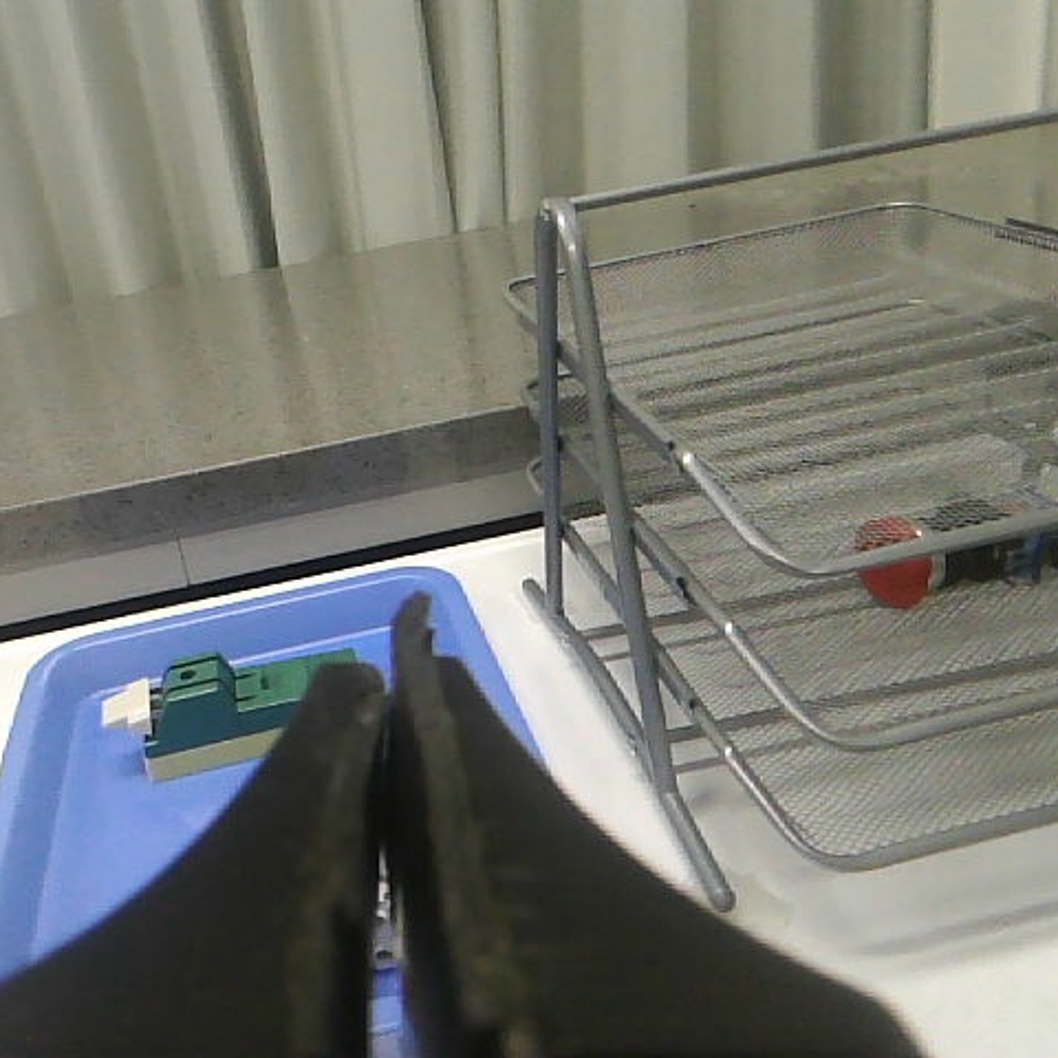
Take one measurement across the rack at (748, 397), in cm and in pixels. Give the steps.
Physical span ≈ 24.9 cm
Opposite edges: (545, 553), (1034, 553)
Span in pixels = 1034 - 545 = 489 px
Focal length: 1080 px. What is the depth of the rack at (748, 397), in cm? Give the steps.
Distance = focal length · physical span / span in pixels = 1080 · 24.9 / 489 = 55.0 cm
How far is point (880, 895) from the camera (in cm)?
43.7
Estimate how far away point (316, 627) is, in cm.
67.0
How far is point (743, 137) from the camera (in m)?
1.352
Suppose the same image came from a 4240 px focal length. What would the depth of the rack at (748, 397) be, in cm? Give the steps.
Distance = focal length · physical span / span in pixels = 4240 · 24.9 / 489 = 215.9 cm
